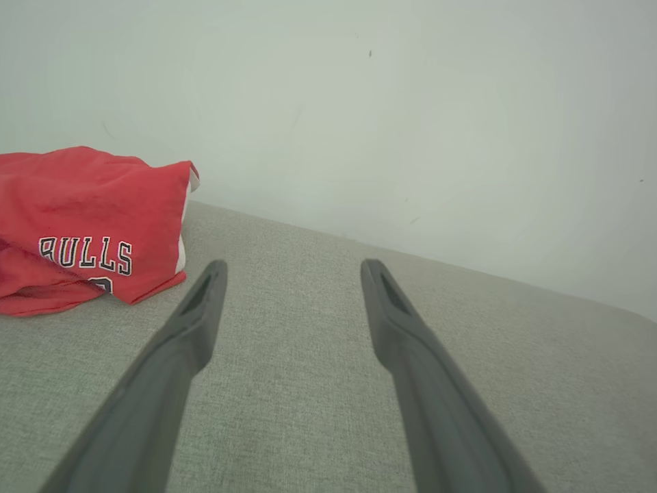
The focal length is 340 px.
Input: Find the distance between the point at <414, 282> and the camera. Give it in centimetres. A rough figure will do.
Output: 42cm
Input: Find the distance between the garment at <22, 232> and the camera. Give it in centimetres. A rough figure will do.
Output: 20cm
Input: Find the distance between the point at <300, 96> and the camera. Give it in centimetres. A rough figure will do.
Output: 54cm
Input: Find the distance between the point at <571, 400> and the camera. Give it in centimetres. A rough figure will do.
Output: 32cm
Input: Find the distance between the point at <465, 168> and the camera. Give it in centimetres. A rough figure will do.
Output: 62cm
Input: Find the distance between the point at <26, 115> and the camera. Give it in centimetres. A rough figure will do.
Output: 50cm
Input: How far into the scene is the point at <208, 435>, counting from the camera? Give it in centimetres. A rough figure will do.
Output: 19cm
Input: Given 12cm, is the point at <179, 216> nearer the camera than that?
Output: No
